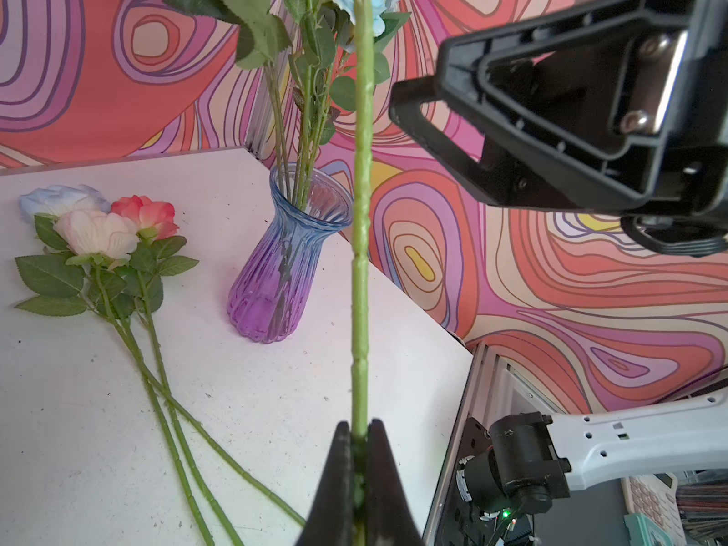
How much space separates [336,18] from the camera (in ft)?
0.858

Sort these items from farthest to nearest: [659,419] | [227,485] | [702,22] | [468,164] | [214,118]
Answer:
[214,118] → [659,419] → [227,485] → [468,164] → [702,22]

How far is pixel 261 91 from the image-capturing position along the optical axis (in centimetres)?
71.5

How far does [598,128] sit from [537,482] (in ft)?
1.200

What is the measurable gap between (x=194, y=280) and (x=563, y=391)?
739 mm

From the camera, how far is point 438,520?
0.392 meters

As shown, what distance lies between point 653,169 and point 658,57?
3.2cm

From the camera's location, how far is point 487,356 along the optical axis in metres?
0.675

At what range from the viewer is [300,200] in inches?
13.73

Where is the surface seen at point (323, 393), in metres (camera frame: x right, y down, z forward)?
(-0.058, 0.157, 0.428)

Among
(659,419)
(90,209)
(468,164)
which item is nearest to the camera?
(468,164)

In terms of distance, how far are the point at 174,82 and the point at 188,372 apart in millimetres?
504

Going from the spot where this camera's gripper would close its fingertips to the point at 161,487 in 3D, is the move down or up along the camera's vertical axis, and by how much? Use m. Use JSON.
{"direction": "down", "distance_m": 0.140}

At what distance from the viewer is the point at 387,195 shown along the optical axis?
68.3cm

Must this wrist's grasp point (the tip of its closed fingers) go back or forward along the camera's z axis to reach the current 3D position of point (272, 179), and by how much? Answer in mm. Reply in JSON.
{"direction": "forward", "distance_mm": 211}

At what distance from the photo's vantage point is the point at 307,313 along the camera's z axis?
506 millimetres

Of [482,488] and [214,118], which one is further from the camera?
[214,118]

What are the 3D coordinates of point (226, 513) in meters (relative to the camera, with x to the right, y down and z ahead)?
(-0.135, 0.219, 0.296)

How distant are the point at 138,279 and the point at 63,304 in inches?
3.24

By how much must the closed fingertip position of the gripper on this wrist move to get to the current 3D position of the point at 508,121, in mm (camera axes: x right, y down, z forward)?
(53, -97, 9)

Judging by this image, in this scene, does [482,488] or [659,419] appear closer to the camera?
[659,419]

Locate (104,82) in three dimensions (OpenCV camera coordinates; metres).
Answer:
(-0.412, -0.283, 0.462)

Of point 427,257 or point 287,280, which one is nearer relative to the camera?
point 287,280

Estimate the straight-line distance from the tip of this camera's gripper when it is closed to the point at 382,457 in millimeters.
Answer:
20

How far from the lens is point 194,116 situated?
24.42 inches

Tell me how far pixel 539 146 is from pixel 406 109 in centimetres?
6.2

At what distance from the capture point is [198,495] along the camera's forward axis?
29.3cm
